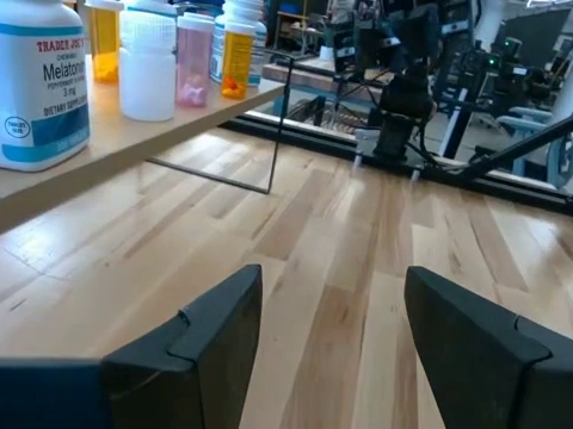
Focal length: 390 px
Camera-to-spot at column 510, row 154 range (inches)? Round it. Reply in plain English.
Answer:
Close to 25 inches.
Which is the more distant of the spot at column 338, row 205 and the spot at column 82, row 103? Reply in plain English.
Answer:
The spot at column 338, row 205 is further.
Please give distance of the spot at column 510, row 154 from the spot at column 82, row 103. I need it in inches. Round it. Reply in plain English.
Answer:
My estimate is 26 inches.
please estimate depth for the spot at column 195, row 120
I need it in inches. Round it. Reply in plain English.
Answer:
It's 11 inches away.
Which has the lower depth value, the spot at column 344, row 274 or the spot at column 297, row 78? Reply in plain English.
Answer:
The spot at column 344, row 274 is closer.
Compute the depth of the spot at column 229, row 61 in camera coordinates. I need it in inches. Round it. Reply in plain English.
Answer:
14 inches.
